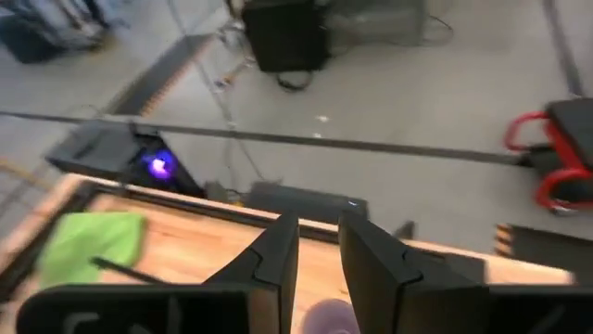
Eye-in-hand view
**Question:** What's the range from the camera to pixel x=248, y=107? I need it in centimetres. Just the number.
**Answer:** 229.5

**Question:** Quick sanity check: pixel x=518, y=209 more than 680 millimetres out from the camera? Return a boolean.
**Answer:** true

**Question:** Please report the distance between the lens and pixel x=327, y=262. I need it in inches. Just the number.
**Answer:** 18.8

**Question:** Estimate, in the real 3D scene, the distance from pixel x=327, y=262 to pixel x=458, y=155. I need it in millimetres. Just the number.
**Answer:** 1382

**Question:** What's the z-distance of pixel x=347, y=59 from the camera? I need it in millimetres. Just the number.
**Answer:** 2400

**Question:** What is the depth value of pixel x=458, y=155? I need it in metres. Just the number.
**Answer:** 1.573

